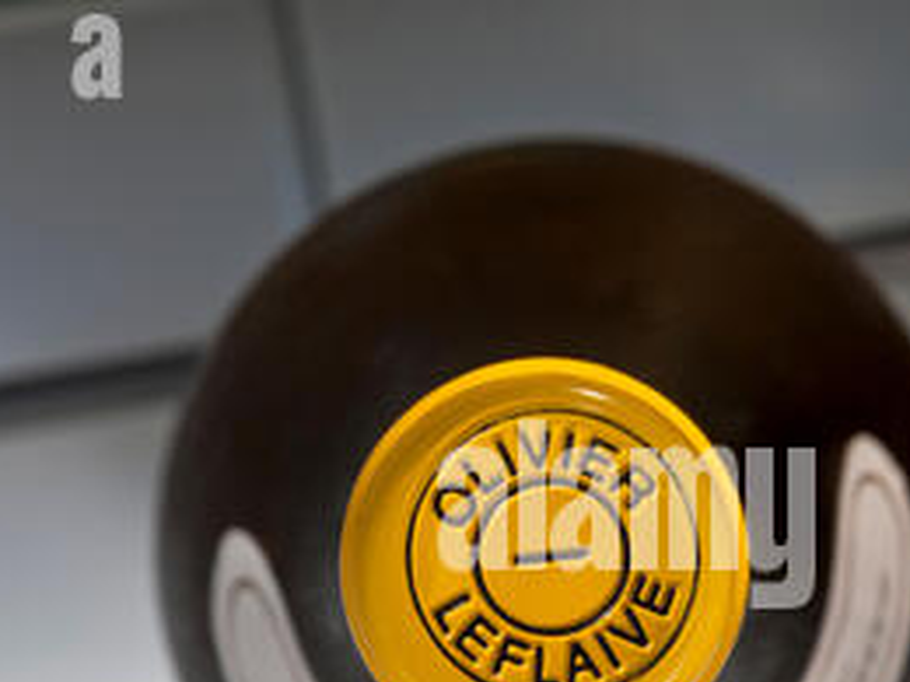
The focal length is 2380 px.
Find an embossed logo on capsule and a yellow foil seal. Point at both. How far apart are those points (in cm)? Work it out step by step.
Embossed logo on capsule: pixel (554, 557), depth ≈ 18.0 cm
Yellow foil seal: pixel (544, 564), depth ≈ 18.0 cm
Gap across the image ≈ 0.1 cm
Depth gap = 18.0 - 18.0 = 0.0 cm
Total distance = sqrt(gap across the image^2 + depth gap^2) = sqrt(0.1^2 + 0.0^2) = 0.1 cm
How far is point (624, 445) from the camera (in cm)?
18.3
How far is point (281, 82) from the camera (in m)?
0.28
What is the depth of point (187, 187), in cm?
29.0
